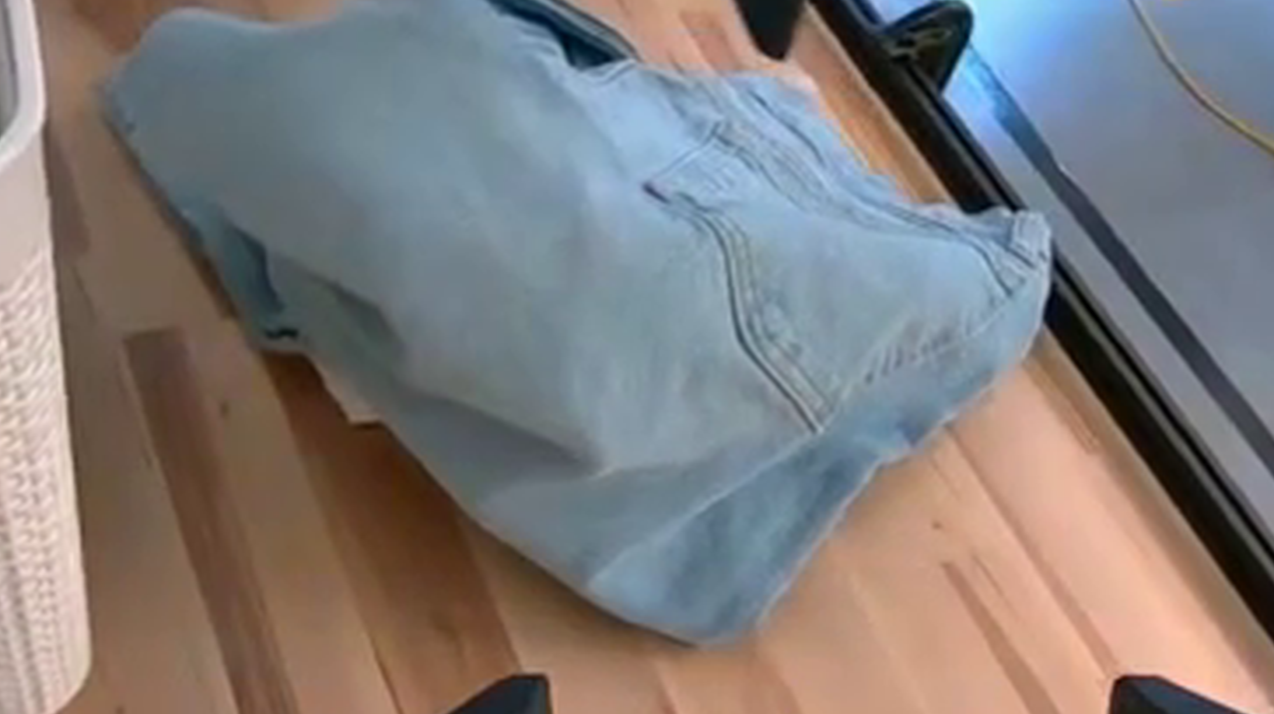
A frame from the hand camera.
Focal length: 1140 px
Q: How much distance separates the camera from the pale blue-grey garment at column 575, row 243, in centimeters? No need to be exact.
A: 32 cm
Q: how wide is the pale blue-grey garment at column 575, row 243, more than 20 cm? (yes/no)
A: yes
